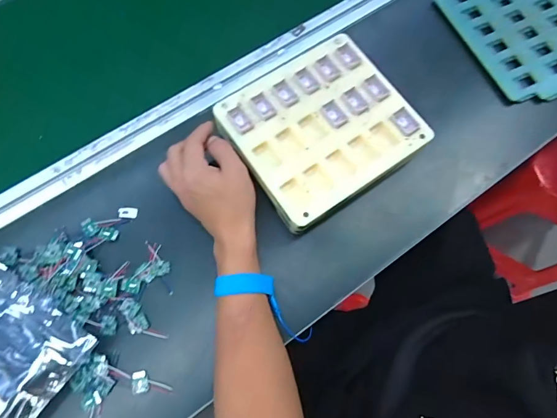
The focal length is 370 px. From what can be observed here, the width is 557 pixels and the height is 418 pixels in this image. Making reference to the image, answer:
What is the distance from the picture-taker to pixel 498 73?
52.1 centimetres

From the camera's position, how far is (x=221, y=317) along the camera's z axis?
367 mm

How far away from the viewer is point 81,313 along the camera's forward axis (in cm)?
40.2

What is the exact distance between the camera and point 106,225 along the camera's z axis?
0.438 m

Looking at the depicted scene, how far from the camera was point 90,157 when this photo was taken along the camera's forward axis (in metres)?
0.464

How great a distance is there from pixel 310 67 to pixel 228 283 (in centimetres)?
27.5

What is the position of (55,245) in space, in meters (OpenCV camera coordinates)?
(-0.252, 0.041, 0.419)

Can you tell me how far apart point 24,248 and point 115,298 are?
127 mm

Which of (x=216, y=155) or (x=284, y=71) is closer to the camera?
(x=216, y=155)

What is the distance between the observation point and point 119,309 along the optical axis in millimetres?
410

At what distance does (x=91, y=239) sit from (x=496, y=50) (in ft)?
1.950

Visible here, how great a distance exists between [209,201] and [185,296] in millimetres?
120

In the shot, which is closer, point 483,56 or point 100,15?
point 483,56

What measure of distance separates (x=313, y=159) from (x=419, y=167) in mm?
163

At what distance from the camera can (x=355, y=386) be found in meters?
0.470

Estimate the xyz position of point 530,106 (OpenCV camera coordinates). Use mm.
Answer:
(346, -140, 507)

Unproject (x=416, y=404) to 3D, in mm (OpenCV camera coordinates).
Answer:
(122, 172, 326)

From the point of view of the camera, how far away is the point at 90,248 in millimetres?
423

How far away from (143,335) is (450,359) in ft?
1.017

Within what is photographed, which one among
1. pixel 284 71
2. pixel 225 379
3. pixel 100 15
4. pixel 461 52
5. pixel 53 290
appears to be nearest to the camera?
pixel 225 379

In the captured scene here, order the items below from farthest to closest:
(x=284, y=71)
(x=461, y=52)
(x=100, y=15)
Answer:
1. (x=100, y=15)
2. (x=461, y=52)
3. (x=284, y=71)

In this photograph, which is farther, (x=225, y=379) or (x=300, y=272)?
(x=300, y=272)

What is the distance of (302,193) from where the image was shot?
1.348 feet
